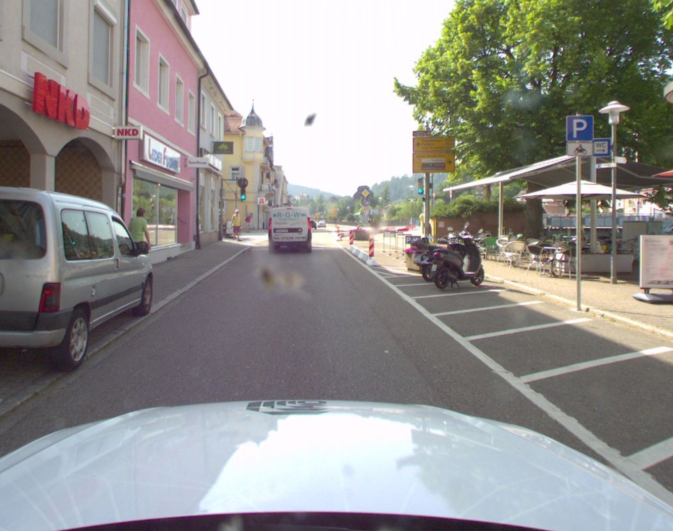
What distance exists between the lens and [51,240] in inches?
168

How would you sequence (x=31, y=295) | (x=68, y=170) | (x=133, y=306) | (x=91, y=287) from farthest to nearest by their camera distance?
(x=68, y=170) > (x=133, y=306) > (x=91, y=287) > (x=31, y=295)

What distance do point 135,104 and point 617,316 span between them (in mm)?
11325

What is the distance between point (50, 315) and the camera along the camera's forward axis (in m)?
4.26

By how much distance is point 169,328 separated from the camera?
6559mm

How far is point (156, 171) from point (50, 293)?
35.1ft

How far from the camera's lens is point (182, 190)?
18.9m

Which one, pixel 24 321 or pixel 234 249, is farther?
pixel 234 249

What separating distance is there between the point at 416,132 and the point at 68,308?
2430cm

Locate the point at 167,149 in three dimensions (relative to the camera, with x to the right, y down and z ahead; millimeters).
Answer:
(-5438, -3640, 14810)

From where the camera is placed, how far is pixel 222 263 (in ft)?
50.0

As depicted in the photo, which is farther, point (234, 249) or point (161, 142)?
point (234, 249)

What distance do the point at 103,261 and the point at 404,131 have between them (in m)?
23.1

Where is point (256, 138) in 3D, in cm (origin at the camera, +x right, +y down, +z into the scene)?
(-880, -1348, 5096)

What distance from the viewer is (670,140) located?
64.2 ft

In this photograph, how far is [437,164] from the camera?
87.0ft

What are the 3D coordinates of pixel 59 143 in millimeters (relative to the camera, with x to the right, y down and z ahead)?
(-4998, -2151, 8091)

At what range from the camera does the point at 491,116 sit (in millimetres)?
19348

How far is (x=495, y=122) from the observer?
19409 mm

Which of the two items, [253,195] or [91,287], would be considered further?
[253,195]

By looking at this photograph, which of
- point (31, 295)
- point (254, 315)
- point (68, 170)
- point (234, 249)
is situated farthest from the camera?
point (234, 249)

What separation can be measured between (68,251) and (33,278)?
14.8 inches

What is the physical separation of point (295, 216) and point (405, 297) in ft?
34.5
